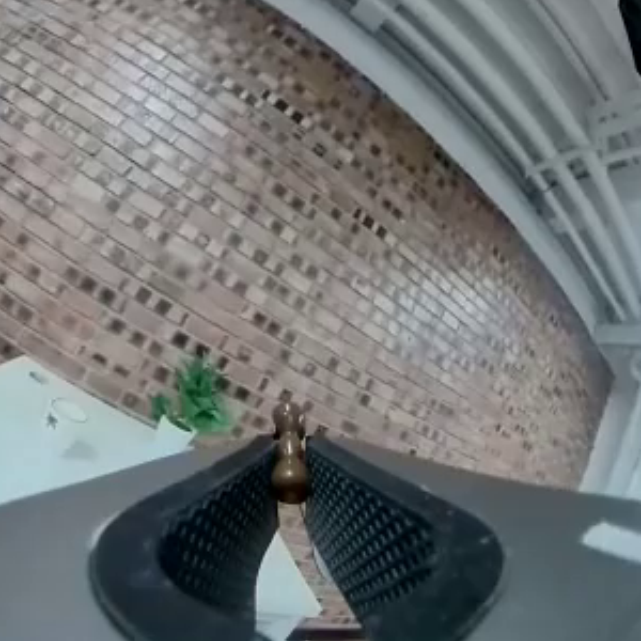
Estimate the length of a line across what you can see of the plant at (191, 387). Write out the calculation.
Real size ≈ 20.2 cm
Edge pixels: (191, 360), (191, 430)
Apparent size = 430 − 360 = 70 px
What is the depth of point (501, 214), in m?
1.556
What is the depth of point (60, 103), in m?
0.853
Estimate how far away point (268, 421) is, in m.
1.060
